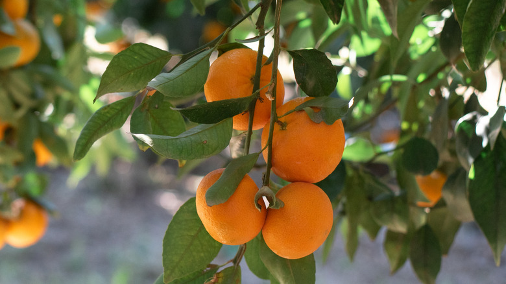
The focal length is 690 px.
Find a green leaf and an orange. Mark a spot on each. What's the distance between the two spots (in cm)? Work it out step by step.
Green leaf: pixel (191, 142), depth ≈ 58.0 cm
Orange: pixel (303, 145), depth ≈ 59.7 cm
Gap in the image plane ≈ 9.6 cm
Depth gap = 59.7 − 58.0 = 1.7 cm
Straight-line distance = √(gap in the image plane² + depth gap²) = √(9.6² + 1.7²) = 9.7 cm
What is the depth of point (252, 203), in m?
0.580
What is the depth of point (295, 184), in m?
0.600
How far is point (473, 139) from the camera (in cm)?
72.7
